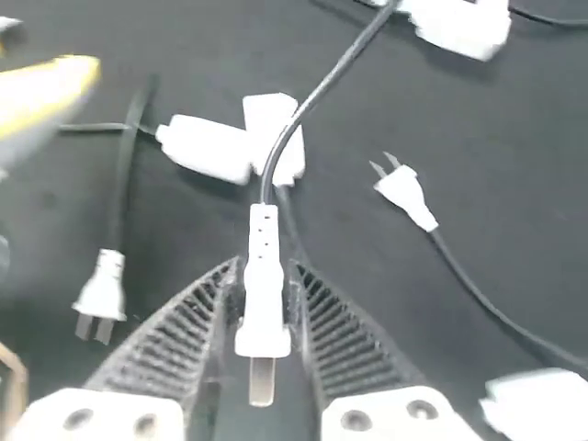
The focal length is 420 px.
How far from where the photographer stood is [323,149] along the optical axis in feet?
0.93

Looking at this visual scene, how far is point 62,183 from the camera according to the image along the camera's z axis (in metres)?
0.28

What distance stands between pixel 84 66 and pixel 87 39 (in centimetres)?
13.3

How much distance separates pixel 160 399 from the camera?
0.08 meters

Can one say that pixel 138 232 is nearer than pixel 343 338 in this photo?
No

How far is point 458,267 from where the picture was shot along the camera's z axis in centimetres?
26.5

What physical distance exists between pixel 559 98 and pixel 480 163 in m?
0.08

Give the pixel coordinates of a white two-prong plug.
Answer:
(261, 234)

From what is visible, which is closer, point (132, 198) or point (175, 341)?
point (175, 341)

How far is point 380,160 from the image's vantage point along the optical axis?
0.28 meters

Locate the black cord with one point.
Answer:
[317, 92]

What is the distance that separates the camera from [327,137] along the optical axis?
0.939 feet

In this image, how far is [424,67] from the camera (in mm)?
301

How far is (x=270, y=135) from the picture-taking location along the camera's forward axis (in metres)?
0.27

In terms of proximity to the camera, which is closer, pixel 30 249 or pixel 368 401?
pixel 368 401

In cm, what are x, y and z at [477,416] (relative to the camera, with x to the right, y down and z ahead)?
(11.0, 11.8, 24.4)

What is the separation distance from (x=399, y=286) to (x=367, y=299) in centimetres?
2.2

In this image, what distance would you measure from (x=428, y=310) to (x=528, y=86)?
177mm

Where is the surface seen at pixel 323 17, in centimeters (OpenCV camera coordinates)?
(2.6, -14.5, 30.9)
